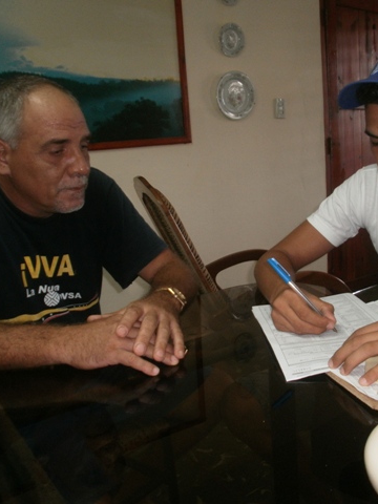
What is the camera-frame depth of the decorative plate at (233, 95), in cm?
271.9
